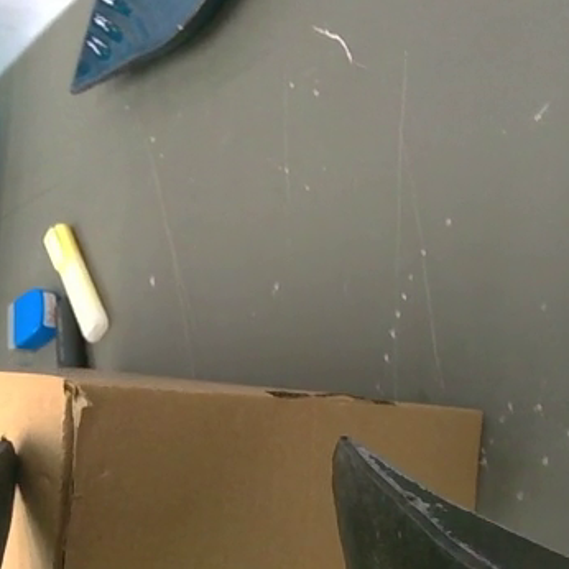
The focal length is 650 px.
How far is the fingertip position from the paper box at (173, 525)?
1.6 centimetres
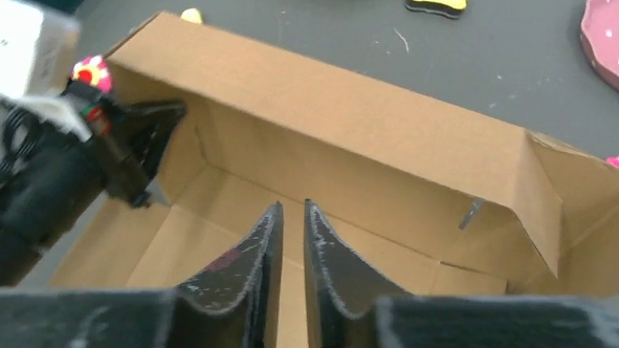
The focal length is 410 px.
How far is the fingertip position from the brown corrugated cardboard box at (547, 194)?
19.4 centimetres
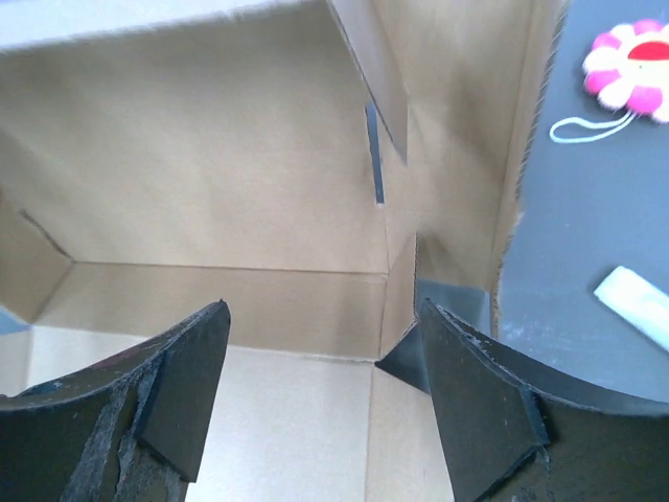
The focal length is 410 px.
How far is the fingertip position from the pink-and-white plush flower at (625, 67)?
24.4 centimetres
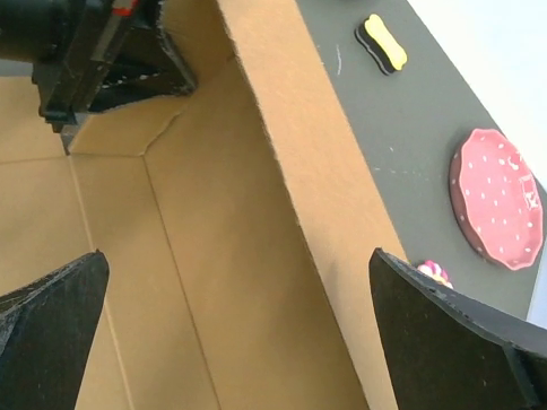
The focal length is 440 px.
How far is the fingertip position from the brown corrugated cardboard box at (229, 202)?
14.1 centimetres
